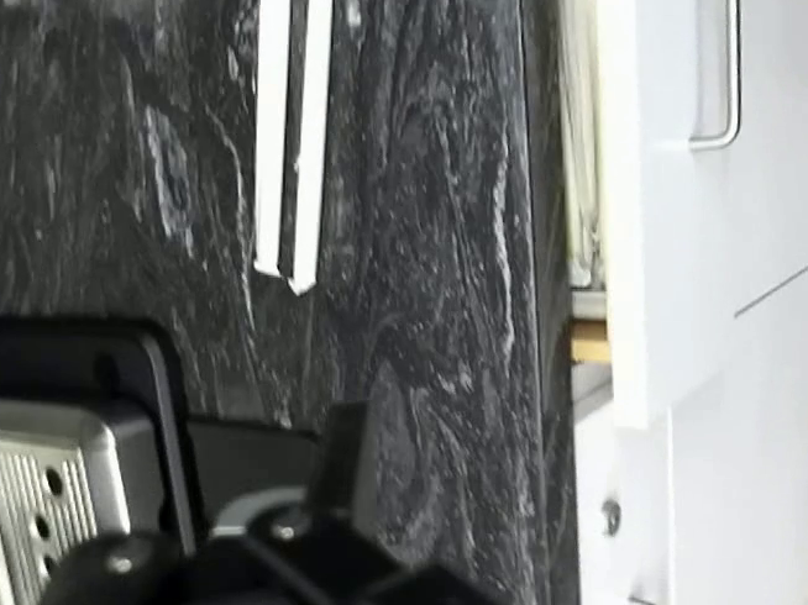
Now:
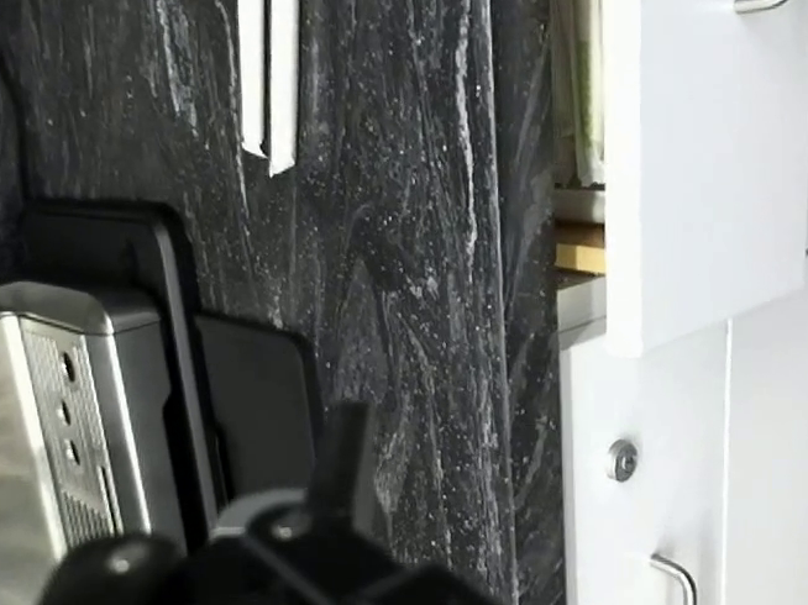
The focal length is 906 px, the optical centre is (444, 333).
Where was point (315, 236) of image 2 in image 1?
[335, 343]
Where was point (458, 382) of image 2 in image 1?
[493, 462]
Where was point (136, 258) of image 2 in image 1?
[116, 371]
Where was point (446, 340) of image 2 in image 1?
[481, 427]
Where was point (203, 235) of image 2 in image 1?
[195, 346]
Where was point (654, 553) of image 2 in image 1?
[630, 596]
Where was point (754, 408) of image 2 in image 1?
[688, 463]
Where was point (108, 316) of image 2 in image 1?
[108, 430]
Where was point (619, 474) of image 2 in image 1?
[609, 530]
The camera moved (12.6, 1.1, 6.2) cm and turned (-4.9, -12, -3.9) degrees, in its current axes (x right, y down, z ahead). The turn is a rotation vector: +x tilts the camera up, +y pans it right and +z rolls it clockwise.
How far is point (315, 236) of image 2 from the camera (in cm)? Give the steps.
In image 1: (335, 343)
Lens distortion: small
Corrected for the turn = (335, 343) rotated by (4.9, 12, 3.9) degrees = (528, 264)
Shift in x = 528 - 315 = 213 px
Pixels from centre = 528 - 444 = 84 px
Depth = (focal length · move right - pixels from centre · move ahead) / shift = (906 · 12.6 - 84 · 6.2) / 213 = (11415.6 - 520.8) / 213 = 10894.8 / 213 = 51.1 cm
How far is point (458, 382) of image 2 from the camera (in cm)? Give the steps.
In image 1: (493, 462)
Lens distortion: small
Corrected for the turn = (493, 462) rotated by (4.9, 12, 3.9) degrees = (680, 396)
Shift in x = 680 - 458 = 222 px
Pixels from centre = 680 - 444 = 236 px
Depth = (focal length · move right - pixels from centre · move ahead) / shift = (906 · 12.6 - 236 · 6.2) / 222 = (11415.6 - 1463.2) / 222 = 9952.4 / 222 = 44.8 cm
